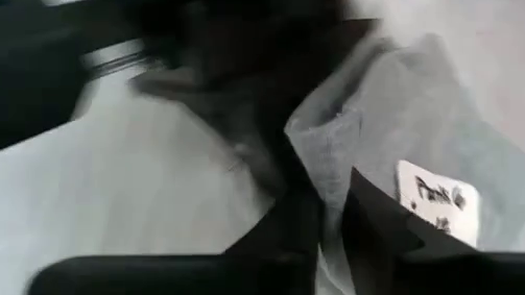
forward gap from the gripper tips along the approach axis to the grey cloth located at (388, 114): 7.0cm.
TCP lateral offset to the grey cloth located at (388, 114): 3.8cm to the right.
